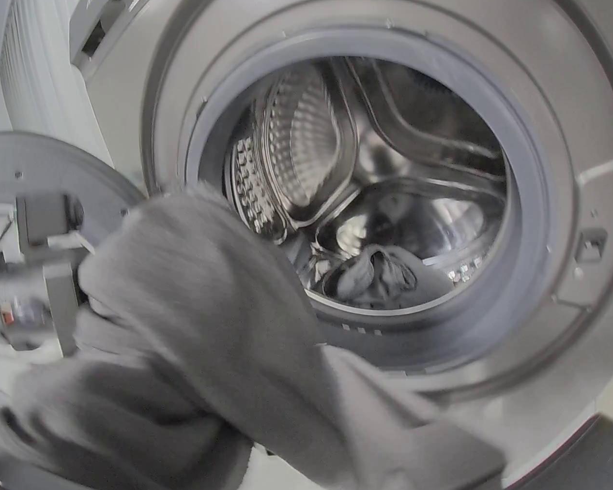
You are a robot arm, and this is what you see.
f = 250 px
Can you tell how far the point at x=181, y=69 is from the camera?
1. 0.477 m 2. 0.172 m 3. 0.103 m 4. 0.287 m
2

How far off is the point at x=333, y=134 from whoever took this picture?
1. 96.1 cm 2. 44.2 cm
2

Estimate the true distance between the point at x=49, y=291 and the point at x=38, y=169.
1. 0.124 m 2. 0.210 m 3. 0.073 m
2

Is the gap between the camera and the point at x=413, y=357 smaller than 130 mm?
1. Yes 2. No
2

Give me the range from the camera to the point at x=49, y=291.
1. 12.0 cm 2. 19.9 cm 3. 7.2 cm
3

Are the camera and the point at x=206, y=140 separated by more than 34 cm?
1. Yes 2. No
2

